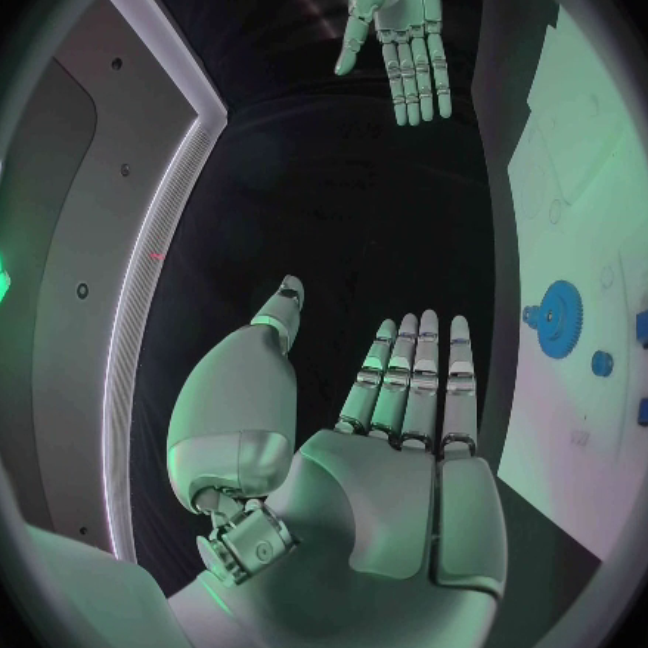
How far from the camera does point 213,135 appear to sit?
1.05m

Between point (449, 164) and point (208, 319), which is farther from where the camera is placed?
point (208, 319)

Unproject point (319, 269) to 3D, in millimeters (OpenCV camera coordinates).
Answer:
(-16, -159, 720)

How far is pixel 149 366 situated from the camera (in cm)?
90.3

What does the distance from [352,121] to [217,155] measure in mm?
883

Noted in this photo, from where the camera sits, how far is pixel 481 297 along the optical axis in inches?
20.18

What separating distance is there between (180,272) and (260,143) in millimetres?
731

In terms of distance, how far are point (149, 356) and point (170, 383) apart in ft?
0.81

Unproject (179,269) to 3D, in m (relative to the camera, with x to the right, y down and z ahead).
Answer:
(-0.820, -0.243, 0.952)

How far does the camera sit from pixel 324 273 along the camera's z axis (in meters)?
0.71

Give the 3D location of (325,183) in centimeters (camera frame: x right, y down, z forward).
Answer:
(0.5, -47.3, 76.8)

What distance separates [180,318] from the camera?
0.89 m

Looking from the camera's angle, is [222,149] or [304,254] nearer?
[304,254]

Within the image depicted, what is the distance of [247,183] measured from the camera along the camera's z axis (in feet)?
2.96

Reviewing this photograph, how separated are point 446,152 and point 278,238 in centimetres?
78.3

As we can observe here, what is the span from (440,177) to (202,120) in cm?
148.7

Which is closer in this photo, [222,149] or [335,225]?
[335,225]

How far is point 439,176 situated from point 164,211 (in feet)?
4.71

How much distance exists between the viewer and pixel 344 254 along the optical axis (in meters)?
0.70

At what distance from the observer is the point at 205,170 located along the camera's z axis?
3.430 ft

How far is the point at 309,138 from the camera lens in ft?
2.73
